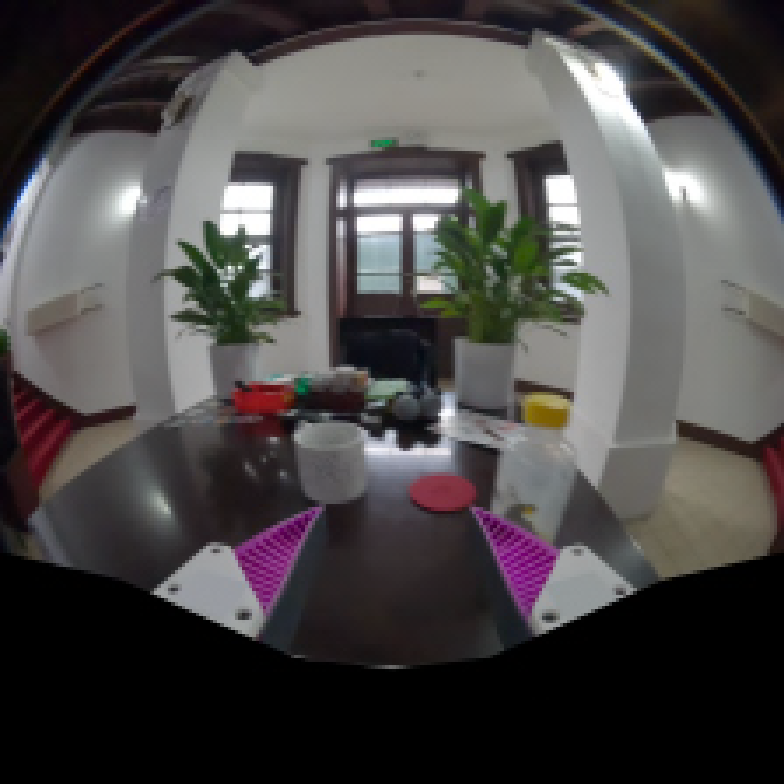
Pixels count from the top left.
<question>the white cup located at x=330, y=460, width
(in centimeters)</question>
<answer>8.2 cm</answer>
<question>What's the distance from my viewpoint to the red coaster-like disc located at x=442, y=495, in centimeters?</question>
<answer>37.9 cm</answer>
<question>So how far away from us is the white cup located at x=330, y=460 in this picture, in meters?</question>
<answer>0.344 m</answer>
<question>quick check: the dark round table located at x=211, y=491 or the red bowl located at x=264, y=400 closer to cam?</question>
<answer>The dark round table</answer>
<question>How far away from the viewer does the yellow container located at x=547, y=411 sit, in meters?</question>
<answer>0.205 m</answer>
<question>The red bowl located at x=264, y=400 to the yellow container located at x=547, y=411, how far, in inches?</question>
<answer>24.1 in</answer>
